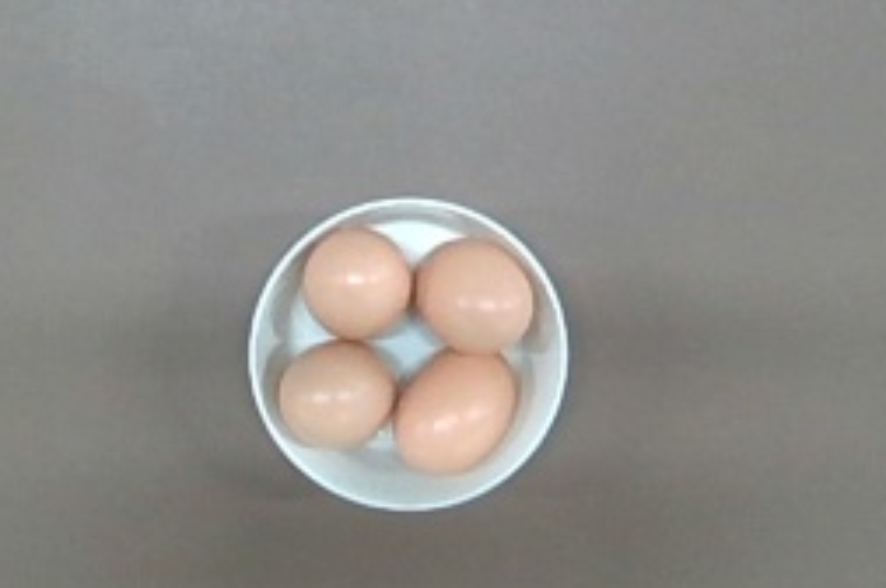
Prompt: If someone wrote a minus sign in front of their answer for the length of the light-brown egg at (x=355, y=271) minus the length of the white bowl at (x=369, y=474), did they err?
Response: No

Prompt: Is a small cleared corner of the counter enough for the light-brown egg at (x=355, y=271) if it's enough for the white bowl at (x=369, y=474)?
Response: Yes

